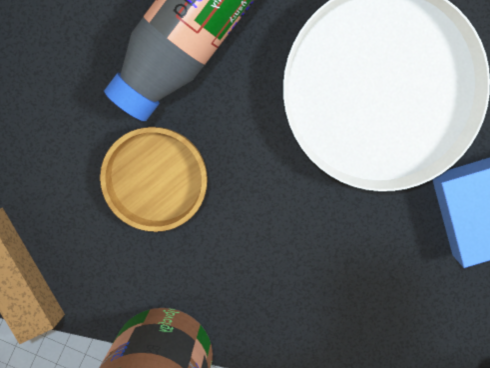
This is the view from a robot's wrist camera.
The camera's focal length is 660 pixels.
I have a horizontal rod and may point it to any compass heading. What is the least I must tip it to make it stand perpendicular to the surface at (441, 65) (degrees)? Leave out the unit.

90

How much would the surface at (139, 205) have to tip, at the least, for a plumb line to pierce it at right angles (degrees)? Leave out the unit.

0

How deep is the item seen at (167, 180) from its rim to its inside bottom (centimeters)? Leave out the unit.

1.1

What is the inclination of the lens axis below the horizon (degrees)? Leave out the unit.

79

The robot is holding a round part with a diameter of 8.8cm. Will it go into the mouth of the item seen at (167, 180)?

No.

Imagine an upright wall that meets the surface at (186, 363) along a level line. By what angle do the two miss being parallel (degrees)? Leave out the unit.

0

